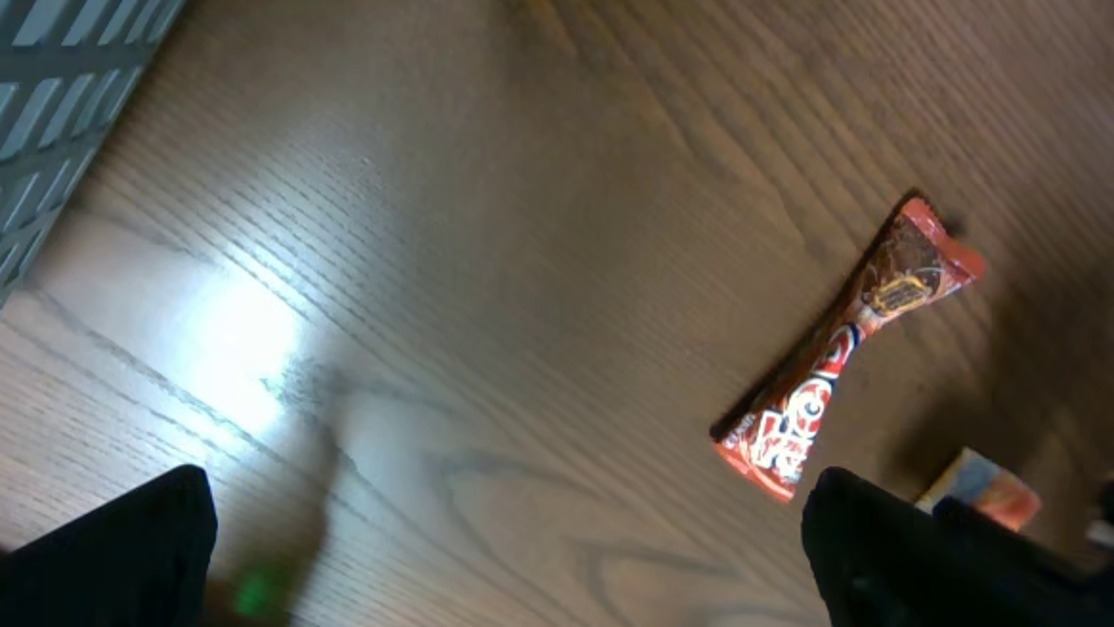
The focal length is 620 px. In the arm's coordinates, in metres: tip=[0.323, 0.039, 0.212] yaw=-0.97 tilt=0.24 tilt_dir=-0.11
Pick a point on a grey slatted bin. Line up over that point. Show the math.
Grey slatted bin: pixel (33, 18)
Where the gripper would land: (434, 229)
Error right in the image ≈ -0.103 m
Error up in the image ≈ 0.078 m
Image right, in the arm's axes = (cos(yaw), sin(yaw)) = (cos(-0.97), sin(-0.97)) = (0.565, -0.825)
Image up, in the arm's axes = (-sin(yaw), cos(yaw)) = (0.825, 0.565)
Move = error right * image right + error up * image up = -0.103 * (0.565, -0.825) + 0.078 * (0.825, 0.565) = (0.006, 0.129) m
New position = tip + move = (0.323, 0.039) + (0.006, 0.129) = (0.329, 0.168) m
Distance to move = sqrt(0.006^2 + 0.129^2) = 0.129 m
Lined up to begin with (within 0.02 m)? 0.129 >= 0.02, so no
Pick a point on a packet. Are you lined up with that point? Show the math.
Packet: pixel (916, 264)
Where the gripper would land: (434, 229)
Error right in the image ≈ 0.253 m
Error up in the image ≈ -0.018 m
Image right, in the arm's axes = (cos(yaw), sin(yaw)) = (cos(-0.97), sin(-0.97)) = (0.565, -0.825)
Image up, in the arm's axes = (-sin(yaw), cos(yaw)) = (0.825, 0.565)
Move = error right * image right + error up * image up = 0.253 * (0.565, -0.825) + (-0.018) * (0.825, 0.565) = (0.128, -0.219) m
New position = tip + move = (0.323, 0.039) + (0.128, -0.219) = (0.451, -0.180) m
Distance to move = sqrt(0.128^2 + (-0.219)^2) = 0.254 m
Lined up (within 0.02 m)? 0.254 >= 0.02, so no
